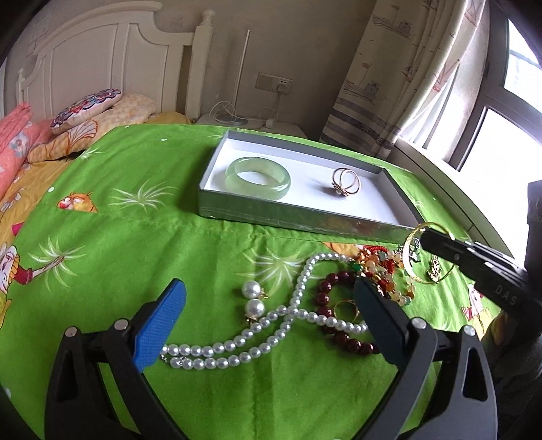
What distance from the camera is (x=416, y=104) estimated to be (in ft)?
1.438

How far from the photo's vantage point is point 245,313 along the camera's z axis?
0.431 ft

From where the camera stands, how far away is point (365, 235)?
0.714 feet

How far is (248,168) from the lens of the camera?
0.874 feet

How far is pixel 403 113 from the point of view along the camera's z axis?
0.488 meters

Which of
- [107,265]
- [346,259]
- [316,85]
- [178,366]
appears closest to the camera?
[178,366]

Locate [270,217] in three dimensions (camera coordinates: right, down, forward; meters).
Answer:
(0.000, -0.006, 0.200)

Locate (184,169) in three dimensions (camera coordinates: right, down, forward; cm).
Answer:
(-11.2, -7.0, 24.8)

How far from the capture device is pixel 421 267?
0.213 metres

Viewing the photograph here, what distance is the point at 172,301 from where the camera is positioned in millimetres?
92

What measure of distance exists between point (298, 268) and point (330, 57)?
110.6 centimetres

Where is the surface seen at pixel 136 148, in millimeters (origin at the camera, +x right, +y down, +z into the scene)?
(-212, -118, 267)

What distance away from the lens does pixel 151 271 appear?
0.141 m

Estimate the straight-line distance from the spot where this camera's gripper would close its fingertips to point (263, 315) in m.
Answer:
0.032

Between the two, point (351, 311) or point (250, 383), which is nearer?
point (250, 383)

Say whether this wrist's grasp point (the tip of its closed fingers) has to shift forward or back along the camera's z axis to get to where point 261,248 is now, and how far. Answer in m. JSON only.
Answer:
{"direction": "forward", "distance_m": 0.052}

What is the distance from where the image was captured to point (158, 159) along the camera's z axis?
254 millimetres

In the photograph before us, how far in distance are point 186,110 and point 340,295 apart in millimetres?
1040

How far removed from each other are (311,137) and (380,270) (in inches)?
42.26

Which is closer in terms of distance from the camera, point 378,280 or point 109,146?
point 378,280

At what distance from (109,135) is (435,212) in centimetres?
69.7

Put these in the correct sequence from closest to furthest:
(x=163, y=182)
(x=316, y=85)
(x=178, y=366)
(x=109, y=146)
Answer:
(x=178, y=366), (x=163, y=182), (x=109, y=146), (x=316, y=85)

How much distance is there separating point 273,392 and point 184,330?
71 millimetres

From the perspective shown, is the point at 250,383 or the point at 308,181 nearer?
the point at 250,383

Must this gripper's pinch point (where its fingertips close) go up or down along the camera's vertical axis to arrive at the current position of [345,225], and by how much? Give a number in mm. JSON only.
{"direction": "up", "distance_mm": 32}

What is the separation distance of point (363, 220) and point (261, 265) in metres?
0.118

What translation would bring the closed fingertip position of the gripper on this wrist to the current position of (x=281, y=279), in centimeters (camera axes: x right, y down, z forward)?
(0.9, 1.1, 3.4)
